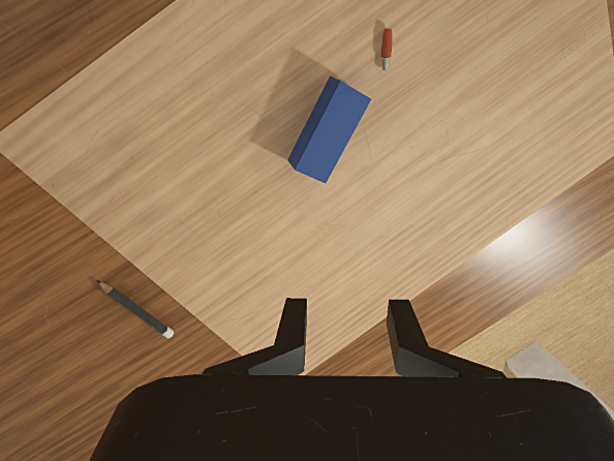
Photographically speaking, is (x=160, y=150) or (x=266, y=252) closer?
(x=160, y=150)

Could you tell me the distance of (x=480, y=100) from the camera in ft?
1.35

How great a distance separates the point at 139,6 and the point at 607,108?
478 mm

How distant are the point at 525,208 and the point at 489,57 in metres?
0.19

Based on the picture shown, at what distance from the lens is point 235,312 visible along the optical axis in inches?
17.61

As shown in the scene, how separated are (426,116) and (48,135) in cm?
32.0

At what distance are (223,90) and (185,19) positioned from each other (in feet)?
0.18

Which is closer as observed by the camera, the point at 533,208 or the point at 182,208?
the point at 182,208

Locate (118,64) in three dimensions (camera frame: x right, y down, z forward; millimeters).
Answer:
(-137, -121, 317)

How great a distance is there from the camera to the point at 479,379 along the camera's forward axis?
0.292ft

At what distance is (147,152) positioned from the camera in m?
0.35

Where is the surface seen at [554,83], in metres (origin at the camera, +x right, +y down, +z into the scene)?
(0.254, -0.151, 0.428)

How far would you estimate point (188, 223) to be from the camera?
0.39m

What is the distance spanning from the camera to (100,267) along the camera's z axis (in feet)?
1.26

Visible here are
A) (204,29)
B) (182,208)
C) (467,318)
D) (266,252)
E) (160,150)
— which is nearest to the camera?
(204,29)

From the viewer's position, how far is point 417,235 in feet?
1.54

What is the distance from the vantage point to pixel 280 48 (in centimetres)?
34.2
